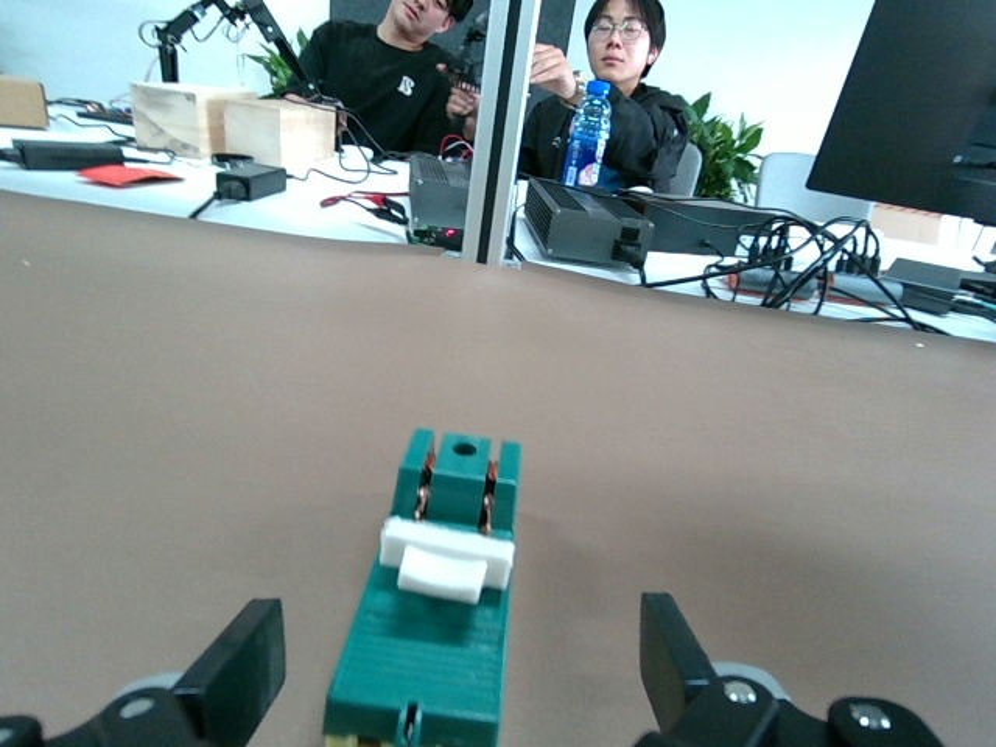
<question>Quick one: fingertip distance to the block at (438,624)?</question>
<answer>0.008 m.</answer>
